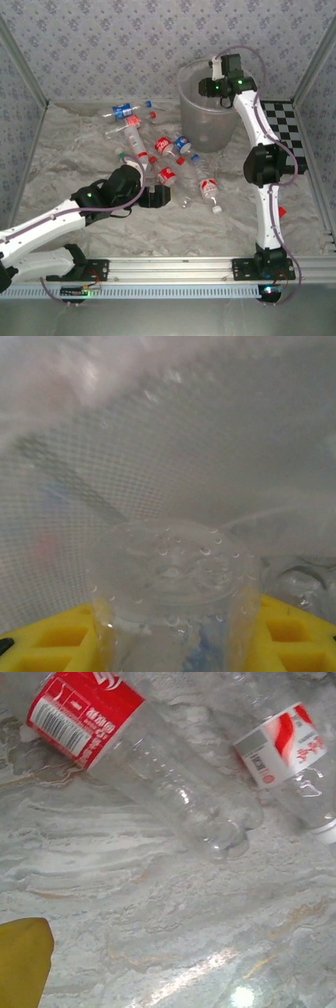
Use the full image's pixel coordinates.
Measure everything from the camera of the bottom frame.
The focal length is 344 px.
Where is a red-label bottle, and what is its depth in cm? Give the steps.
Pixel: (87, 705)
Endpoints: (52, 744), (110, 672)
Size in pixels = sqrt((110 - 52)^2 + (744 - 672)^2) = 92 px
Real size ≈ 5.6 cm
Distance = focal length * real size / size in pixels = 344 * 5.6 / 92 = 20.9 cm
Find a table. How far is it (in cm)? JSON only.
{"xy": [61, 876], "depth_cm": 22.5}
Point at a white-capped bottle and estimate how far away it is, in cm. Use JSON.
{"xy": [283, 745], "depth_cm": 26.9}
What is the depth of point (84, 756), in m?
0.206
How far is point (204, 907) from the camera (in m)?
0.270
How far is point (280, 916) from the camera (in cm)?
30.4
